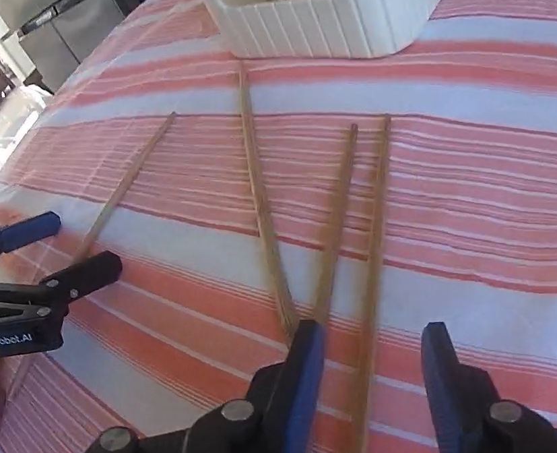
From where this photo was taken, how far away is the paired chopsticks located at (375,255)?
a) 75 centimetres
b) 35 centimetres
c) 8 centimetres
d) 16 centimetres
d) 16 centimetres
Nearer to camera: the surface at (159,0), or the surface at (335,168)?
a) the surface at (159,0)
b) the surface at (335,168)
b) the surface at (335,168)
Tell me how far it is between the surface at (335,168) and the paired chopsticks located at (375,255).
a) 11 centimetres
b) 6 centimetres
b) 6 centimetres
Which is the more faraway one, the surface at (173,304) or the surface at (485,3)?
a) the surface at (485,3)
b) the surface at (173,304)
a) the surface at (485,3)
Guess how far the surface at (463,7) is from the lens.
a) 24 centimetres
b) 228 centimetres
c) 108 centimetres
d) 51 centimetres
a) 24 centimetres
